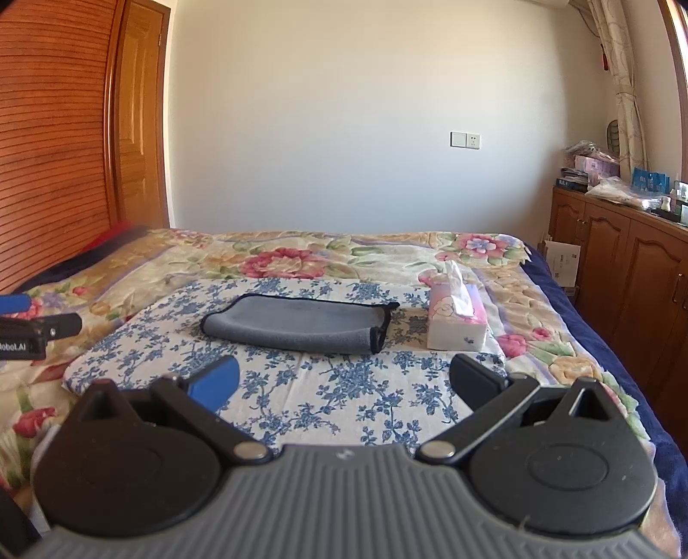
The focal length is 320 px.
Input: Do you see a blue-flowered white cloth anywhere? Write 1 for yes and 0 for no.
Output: 1
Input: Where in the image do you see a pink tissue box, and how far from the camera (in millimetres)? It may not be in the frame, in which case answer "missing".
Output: (458, 318), 446 millimeters
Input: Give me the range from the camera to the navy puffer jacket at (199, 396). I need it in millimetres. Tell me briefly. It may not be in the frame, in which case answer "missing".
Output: missing
